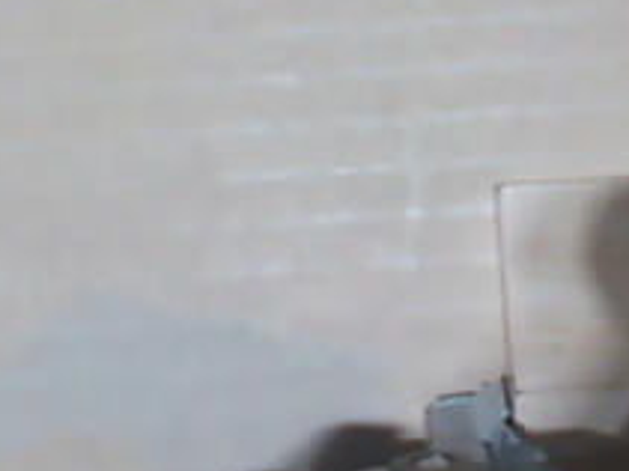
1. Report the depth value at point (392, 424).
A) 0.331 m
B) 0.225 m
B) 0.225 m
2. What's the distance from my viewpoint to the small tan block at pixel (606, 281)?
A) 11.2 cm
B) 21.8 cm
B) 21.8 cm
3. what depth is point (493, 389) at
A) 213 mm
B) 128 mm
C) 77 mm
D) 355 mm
A) 213 mm
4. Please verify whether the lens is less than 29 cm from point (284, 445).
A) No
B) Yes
B) Yes
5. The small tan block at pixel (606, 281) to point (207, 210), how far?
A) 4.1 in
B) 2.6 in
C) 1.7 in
B) 2.6 in
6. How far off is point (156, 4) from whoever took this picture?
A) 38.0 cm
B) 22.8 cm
B) 22.8 cm
